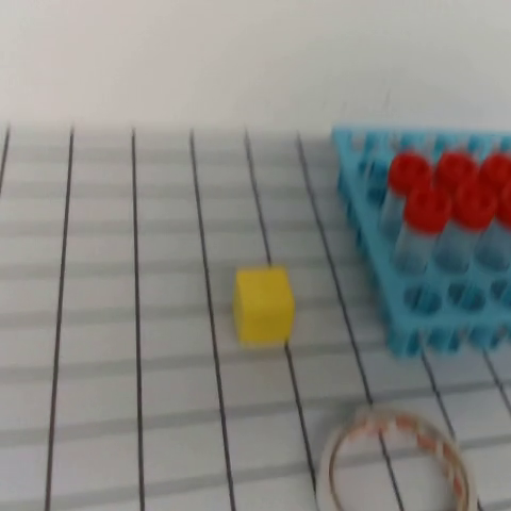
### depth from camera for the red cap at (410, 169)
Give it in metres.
0.450 metres

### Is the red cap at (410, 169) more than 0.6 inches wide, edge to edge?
yes

